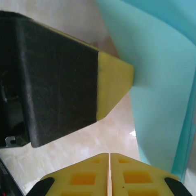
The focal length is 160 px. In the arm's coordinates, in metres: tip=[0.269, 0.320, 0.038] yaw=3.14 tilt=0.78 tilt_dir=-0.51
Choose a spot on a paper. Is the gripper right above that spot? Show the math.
Paper: pixel (162, 81)
Where the gripper would land: (134, 146)
Gap right in the image ≈ 0.019 m
Gap up in the image ≈ 0.045 m
Image right, in the arm's axes = (cos(yaw), sin(yaw)) = (cos(3.14), sin(3.14)) = (-1.000, 0.002)
Image up, in the arm's axes = (-sin(yaw), cos(yaw)) = (-0.002, -1.000)
Move = gap right × image right + gap up × image up = 0.019 × (-1.000, 0.002) + 0.045 × (-0.002, -1.000) = (-0.019, -0.045) m
New position = tip + move = (0.269, 0.320) + (-0.019, -0.045) = (0.250, 0.275) m
Length of the move = √((-0.019)² + (-0.045)²) = 0.049 m
Lined up (within 0.02 m)? 0.049 ≥ 0.02, so no
